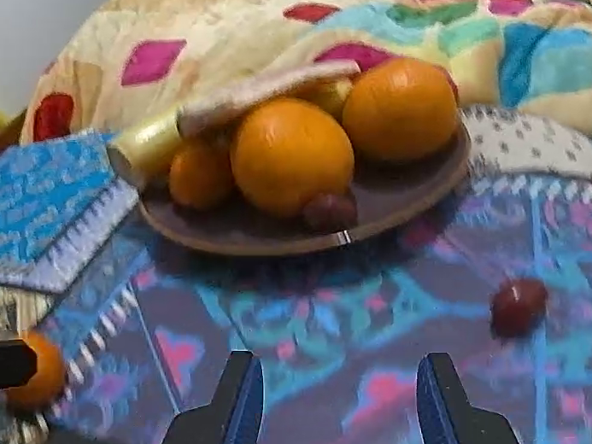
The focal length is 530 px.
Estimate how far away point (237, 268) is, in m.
0.258
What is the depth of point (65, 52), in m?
0.753
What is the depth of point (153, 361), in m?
0.216
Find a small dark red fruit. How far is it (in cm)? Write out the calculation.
Pixel: (519, 306)
Endpoints: (518, 277), (518, 338)
Apparent size = 338 - 277 = 61 px
Actual size: about 2.5 cm
Distance from the camera = focal length * actual size / apparent size = 530 * 2.5 / 61 = 21.7 cm
